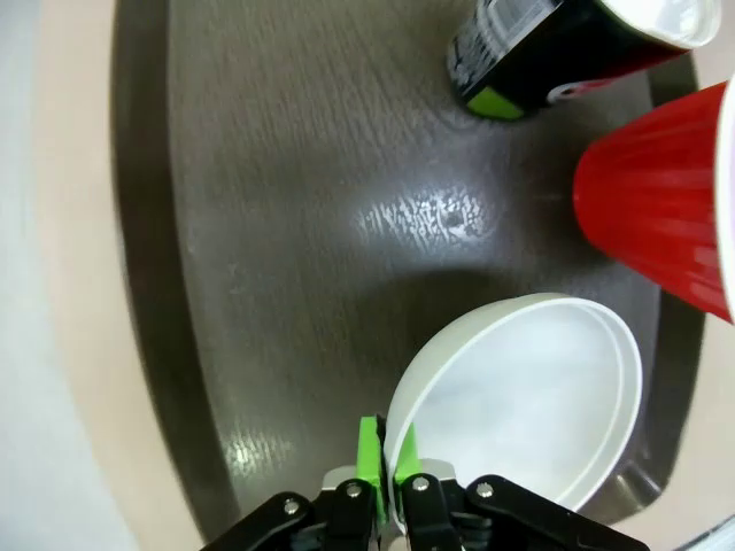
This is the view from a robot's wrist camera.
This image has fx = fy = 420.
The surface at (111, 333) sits 17.8 cm from the camera.
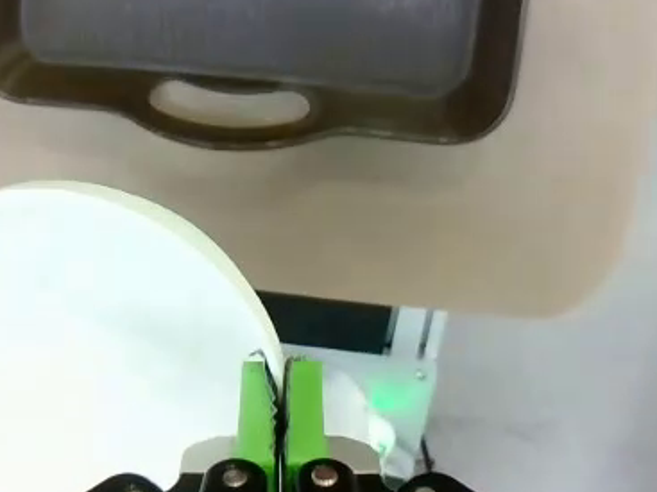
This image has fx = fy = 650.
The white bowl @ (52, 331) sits 17.2 cm from the camera.
